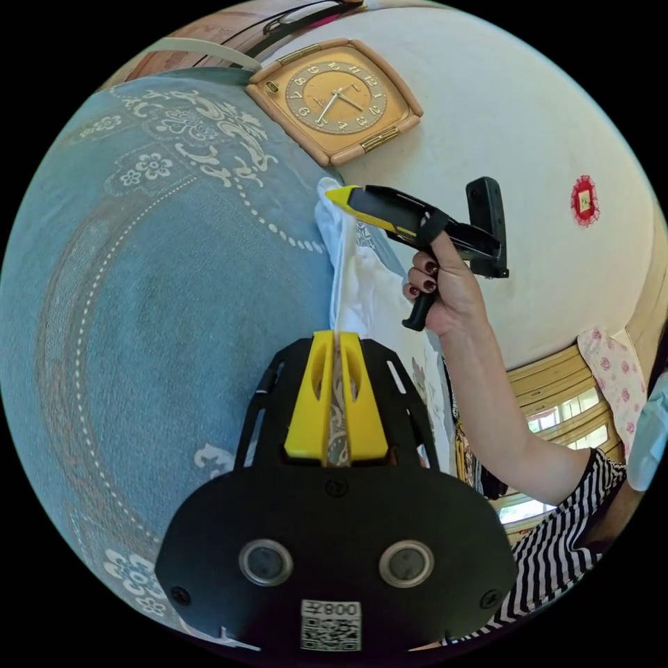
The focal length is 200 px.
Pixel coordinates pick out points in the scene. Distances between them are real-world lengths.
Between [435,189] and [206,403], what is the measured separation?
0.81 metres

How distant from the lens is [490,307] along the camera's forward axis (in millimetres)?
895

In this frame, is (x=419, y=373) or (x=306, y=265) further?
(x=419, y=373)

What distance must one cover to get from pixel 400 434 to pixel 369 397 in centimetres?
2.0

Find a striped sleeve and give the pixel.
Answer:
(557,557)

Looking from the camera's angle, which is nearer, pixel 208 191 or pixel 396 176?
pixel 208 191

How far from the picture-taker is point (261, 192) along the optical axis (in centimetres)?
17.9

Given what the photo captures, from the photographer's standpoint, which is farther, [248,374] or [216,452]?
[248,374]

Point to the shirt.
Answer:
(352, 292)

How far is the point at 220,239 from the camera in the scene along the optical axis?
126mm

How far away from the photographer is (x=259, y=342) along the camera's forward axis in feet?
0.44

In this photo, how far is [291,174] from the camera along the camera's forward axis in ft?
0.83

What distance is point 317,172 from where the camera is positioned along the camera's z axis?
0.35 meters

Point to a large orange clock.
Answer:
(334,94)

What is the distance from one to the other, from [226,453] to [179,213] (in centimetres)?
16.6

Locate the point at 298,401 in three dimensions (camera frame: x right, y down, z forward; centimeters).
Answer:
(-1.6, 2.5, 7.8)

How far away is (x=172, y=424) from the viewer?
72 mm

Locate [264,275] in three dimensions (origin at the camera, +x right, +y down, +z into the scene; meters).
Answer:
(-0.061, -0.056, 0.156)

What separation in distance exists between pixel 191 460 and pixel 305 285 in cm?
17.9

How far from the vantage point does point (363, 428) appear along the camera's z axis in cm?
6.9
